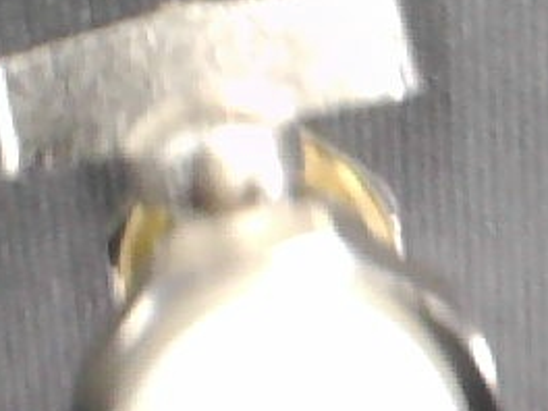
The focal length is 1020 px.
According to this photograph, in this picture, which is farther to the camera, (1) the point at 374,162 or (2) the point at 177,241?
(1) the point at 374,162

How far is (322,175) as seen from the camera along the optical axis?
130 mm

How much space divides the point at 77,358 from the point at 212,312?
89 mm

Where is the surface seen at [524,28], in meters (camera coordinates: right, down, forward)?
(0.040, -0.029, 0.164)

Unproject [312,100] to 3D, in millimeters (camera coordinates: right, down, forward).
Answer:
(4, -12, 115)

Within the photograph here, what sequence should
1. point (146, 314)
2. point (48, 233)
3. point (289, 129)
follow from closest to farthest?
point (146, 314)
point (289, 129)
point (48, 233)

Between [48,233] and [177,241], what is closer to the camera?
[177,241]

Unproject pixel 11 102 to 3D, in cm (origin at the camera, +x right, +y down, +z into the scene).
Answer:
(-2.9, -1.1, 11.3)

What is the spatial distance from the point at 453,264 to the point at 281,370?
0.305ft

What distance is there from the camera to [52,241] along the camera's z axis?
0.545 feet

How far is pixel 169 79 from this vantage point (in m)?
0.112

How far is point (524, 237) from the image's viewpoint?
17.6 centimetres

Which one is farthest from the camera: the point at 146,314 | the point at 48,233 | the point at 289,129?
the point at 48,233

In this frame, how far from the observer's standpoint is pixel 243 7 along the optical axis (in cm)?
11.1

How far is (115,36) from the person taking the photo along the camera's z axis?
0.361ft

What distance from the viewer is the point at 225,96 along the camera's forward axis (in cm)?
11.2

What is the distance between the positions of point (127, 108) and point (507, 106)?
0.078 m

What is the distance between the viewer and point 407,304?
0.323 feet

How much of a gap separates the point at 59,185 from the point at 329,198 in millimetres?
61

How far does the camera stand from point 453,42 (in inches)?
6.45

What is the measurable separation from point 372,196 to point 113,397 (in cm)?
5.8

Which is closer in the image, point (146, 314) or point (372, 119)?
point (146, 314)

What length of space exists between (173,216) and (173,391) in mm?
31
